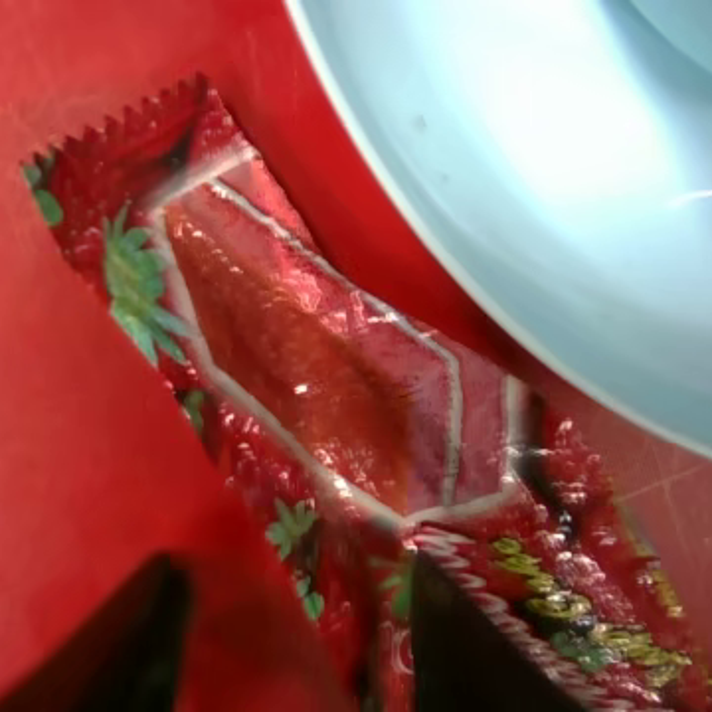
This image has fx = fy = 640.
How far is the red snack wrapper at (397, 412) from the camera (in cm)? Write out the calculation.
True span ~ 4.1 cm
Edge pixels: (251, 508), (482, 358)
Span in pixels = sqrt((482 - 251)**2 + (508 - 358)**2) = 275 px
Depth = focal length * true span / span in pixels = 640 * 4.1 / 275 = 9.5 cm
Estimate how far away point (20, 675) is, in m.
0.103
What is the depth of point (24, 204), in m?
0.094
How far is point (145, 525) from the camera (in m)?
0.101
